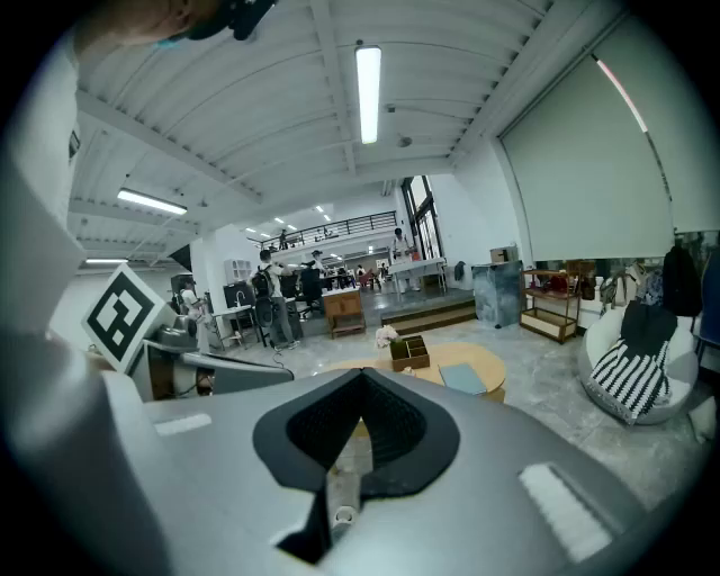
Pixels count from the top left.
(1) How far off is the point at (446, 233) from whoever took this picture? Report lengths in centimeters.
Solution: 334.6 cm.
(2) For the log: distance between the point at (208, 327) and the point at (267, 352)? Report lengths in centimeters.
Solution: 158.3 cm.
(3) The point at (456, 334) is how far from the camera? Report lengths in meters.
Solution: 1.896 m.
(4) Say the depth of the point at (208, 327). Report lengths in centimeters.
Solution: 270.9 cm.
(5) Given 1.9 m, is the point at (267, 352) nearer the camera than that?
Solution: No.
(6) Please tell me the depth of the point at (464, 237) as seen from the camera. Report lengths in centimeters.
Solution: 275.3 cm.
